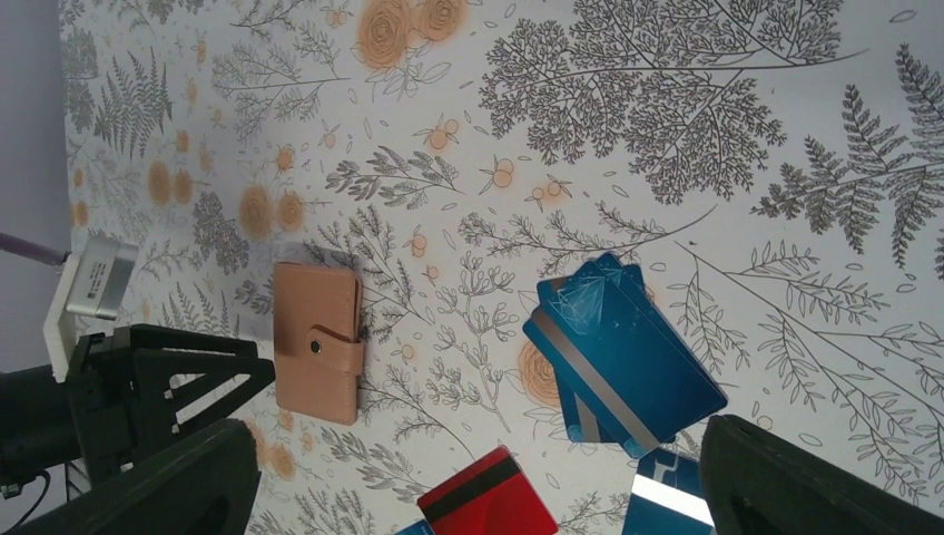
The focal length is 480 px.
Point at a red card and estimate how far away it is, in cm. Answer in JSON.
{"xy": [487, 502], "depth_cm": 28.0}
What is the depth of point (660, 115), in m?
0.210
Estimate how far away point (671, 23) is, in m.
0.204
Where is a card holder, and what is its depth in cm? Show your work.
Pixel: (316, 301)
Endpoints: (318, 266), (318, 418)
Apparent span = 418 - 266 = 152 px
True span: about 10.7 cm
Distance = focal length * true span / apparent span = 480 * 10.7 / 152 = 33.8 cm
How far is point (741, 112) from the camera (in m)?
0.194
